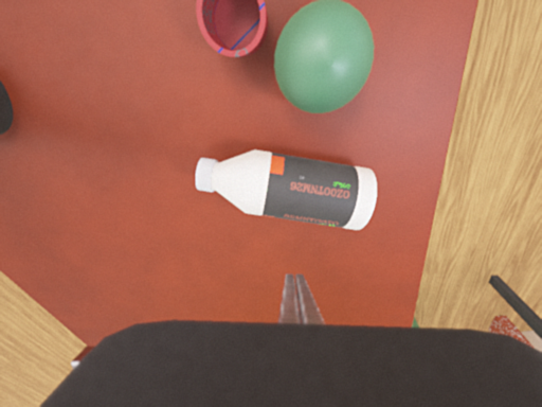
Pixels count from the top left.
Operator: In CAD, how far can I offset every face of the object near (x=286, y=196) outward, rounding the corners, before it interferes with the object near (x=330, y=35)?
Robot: ~4.0 cm
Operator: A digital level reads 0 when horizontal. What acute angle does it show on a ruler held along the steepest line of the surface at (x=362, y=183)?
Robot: ~54°
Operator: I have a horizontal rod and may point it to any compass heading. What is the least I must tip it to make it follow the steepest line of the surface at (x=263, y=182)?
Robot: ~29°
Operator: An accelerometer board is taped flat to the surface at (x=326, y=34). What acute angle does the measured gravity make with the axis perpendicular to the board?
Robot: ~24°
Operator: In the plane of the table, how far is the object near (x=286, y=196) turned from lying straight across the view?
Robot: ~9°
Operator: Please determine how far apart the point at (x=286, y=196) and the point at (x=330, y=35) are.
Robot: ~11.0 cm
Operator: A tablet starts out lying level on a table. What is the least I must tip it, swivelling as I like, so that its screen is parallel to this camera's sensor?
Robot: ~32°
